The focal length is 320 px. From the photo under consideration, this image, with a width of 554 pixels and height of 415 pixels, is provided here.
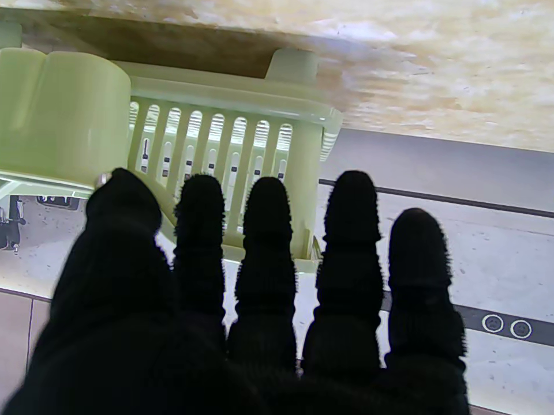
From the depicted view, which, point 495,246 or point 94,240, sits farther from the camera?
point 495,246

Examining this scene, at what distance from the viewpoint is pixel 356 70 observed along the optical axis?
0.301 meters

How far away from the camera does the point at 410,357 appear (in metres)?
0.088

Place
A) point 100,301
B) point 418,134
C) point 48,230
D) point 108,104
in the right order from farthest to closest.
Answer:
point 48,230
point 418,134
point 108,104
point 100,301

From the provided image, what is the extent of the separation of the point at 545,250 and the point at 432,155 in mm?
222

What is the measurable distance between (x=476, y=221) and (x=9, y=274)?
906 mm

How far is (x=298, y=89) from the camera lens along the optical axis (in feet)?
0.908

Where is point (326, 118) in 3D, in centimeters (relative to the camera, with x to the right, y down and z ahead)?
(4.2, -7.5, 26.8)

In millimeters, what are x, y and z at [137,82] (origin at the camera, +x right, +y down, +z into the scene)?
(-119, -107, 271)

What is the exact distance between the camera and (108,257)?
6.8cm

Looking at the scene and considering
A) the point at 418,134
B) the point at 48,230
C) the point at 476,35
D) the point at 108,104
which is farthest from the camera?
the point at 48,230

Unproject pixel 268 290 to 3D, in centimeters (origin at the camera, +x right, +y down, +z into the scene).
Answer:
(-0.3, 2.8, 10.6)

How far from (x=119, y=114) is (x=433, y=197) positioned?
45.7 centimetres

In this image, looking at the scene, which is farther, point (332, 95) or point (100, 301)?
point (332, 95)

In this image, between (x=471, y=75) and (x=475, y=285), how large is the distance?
1.182 ft

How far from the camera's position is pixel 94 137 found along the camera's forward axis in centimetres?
23.0

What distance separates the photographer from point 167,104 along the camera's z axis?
0.282 m

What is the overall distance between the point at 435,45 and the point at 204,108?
0.190 metres

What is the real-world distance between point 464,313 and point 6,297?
897mm

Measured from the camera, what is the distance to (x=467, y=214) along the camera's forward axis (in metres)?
0.494

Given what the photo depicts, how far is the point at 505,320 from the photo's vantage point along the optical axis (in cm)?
48.8

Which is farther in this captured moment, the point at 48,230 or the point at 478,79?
the point at 48,230

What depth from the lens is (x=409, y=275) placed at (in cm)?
9.6
